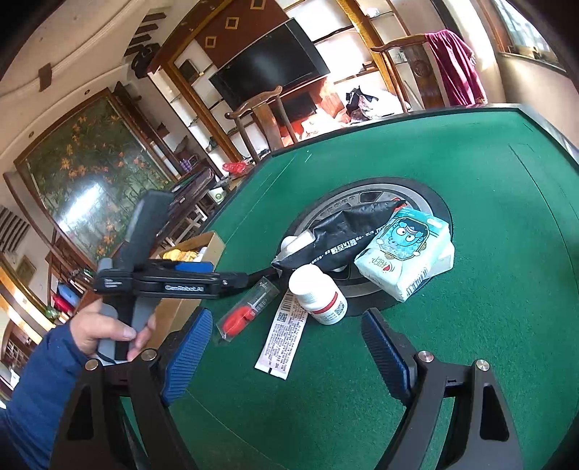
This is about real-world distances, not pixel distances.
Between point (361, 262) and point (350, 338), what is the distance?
0.218 feet

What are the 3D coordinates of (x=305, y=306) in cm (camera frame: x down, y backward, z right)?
(4.5, -17.4, 1.6)

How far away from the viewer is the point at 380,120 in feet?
1.54

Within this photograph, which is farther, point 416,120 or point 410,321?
point 416,120

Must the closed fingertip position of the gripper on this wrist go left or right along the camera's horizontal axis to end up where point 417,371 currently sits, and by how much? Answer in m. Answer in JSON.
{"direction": "right", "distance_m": 0.046}

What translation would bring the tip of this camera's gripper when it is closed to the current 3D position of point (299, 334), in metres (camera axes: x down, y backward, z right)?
(0.045, -0.074, 0.012)

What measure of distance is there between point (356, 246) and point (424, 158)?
9.48 inches

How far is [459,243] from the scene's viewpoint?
17.0 centimetres

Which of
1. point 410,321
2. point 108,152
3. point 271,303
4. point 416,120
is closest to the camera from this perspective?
point 410,321

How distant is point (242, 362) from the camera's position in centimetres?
21.1

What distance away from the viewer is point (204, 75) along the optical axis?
1965 millimetres

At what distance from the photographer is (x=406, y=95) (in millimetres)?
1372

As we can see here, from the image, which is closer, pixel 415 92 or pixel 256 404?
pixel 256 404

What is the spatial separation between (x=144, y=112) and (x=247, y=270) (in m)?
3.83

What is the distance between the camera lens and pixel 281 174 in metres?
0.55

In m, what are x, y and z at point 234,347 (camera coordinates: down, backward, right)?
(0.111, -0.232, -0.058)

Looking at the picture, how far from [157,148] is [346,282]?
144.28 inches

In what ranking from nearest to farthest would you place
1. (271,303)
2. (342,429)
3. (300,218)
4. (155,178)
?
(342,429), (271,303), (300,218), (155,178)

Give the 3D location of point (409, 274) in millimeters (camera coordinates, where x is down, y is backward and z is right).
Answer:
(18, -143, 90)

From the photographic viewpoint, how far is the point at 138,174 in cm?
258.6

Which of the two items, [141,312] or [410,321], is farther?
[141,312]

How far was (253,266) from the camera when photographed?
1.062ft

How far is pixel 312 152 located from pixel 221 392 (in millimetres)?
570

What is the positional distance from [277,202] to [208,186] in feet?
5.37

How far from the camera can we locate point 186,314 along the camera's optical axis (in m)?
0.29

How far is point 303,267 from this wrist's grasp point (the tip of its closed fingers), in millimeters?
54

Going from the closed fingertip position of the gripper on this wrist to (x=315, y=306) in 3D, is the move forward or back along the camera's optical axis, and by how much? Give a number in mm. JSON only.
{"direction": "forward", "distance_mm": 41}
